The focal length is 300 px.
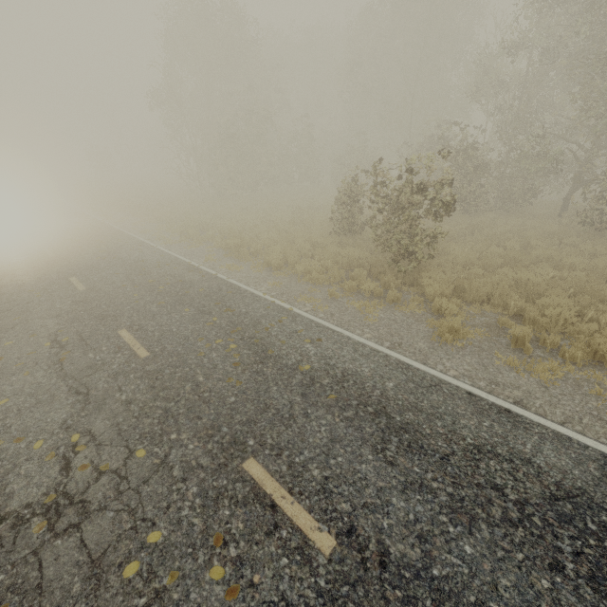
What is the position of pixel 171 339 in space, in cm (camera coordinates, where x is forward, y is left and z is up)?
(690, 301, -81)

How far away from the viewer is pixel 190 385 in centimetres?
554

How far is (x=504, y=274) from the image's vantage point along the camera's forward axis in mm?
9578

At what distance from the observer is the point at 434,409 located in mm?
4977

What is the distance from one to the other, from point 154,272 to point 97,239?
6696mm

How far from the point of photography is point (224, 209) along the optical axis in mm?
19953

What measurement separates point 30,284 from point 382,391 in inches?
457

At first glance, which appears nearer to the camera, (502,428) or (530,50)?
(502,428)

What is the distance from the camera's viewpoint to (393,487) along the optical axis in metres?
3.81

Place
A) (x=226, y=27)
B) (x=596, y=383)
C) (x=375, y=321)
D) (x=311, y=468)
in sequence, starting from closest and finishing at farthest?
(x=311, y=468) → (x=596, y=383) → (x=375, y=321) → (x=226, y=27)

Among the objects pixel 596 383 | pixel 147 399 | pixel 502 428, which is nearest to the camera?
pixel 502 428

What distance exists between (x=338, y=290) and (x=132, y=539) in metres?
7.48

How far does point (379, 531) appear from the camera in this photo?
11.1 feet

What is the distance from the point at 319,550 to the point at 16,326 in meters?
8.85

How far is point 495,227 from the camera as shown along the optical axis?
1500 cm

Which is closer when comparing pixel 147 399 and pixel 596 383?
pixel 147 399

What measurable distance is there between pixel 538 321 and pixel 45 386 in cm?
1064

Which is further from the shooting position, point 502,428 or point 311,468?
point 502,428

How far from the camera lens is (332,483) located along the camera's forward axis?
3881 mm

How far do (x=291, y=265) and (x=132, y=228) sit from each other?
11.6 metres

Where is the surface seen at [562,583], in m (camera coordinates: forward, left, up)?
(2.96, -2.53, -2.73)
